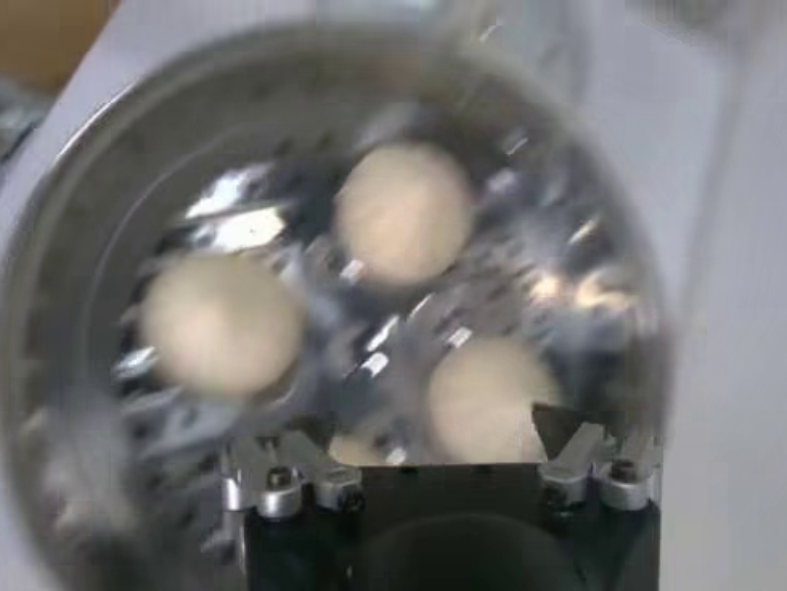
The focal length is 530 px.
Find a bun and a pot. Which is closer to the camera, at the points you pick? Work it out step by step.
Bun: pixel (489, 399), depth ≈ 27.2 cm
Pot: pixel (66, 241), depth ≈ 22.7 cm
Depths: 22.7 < 27.2
Closer to the camera: pot
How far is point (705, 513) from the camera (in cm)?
49.2
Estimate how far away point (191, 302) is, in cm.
23.6
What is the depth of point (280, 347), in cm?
25.3
